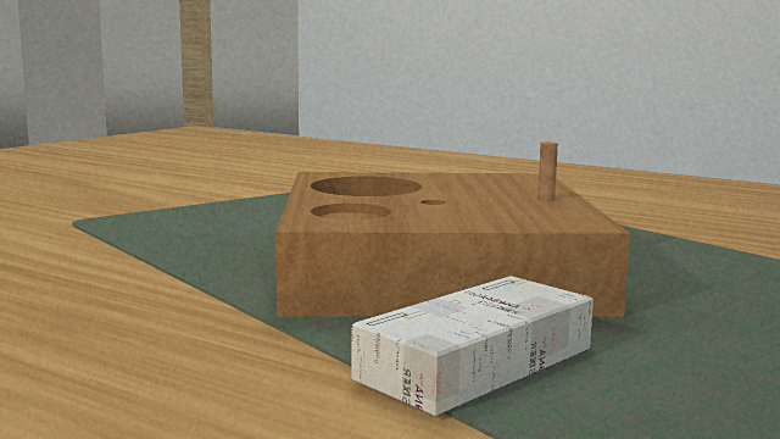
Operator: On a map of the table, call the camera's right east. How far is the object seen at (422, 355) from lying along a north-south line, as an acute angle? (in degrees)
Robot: 46°
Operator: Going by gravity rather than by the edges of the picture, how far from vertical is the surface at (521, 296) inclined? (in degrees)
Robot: 90°
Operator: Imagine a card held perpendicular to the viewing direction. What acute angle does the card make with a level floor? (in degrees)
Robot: 77°
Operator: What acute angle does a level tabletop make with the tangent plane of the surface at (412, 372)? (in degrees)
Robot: 90°
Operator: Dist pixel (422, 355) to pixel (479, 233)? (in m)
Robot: 0.084 metres
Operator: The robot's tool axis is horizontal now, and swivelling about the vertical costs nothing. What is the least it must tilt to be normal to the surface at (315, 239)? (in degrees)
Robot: 0°
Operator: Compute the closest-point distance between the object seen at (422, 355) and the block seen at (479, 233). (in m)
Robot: 0.009 metres
